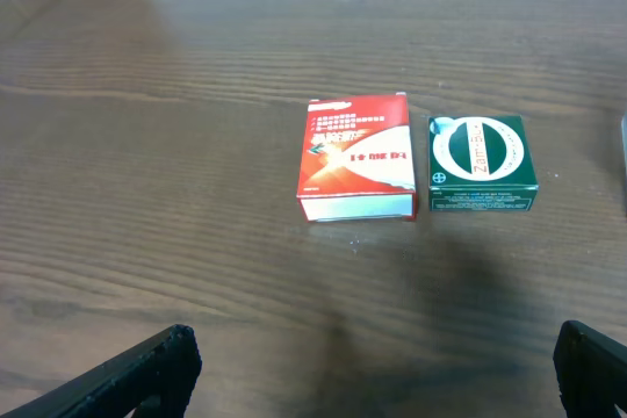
The straight-line distance between the gripper tips and the green box located at (482, 170) is 0.160 m.
From the fingertips, the distance to the red box located at (358, 185) comes to 0.140 m.
